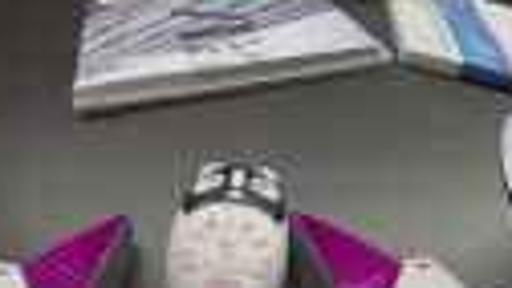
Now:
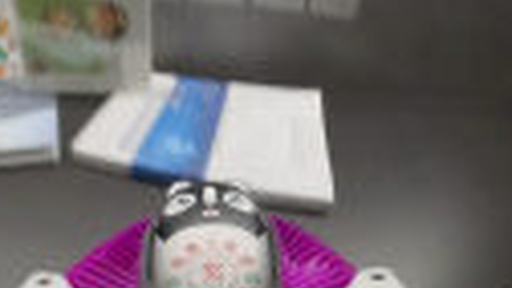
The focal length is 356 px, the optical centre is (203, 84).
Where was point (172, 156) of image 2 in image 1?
[486, 56]
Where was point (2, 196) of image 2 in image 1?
[356, 108]
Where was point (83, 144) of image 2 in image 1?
[409, 43]
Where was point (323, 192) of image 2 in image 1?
out of view
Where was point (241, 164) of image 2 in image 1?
out of view
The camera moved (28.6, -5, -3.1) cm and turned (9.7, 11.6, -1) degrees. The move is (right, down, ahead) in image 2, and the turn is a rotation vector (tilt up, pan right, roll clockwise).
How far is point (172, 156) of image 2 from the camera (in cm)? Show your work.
Match in image 1: (486, 56)
Lens distortion: too large to triangulate
Depth by eye: about 39.3 cm
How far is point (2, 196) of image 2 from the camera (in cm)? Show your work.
Match in image 1: (356, 108)
Lens distortion: too large to triangulate
Depth by eye: about 32.3 cm
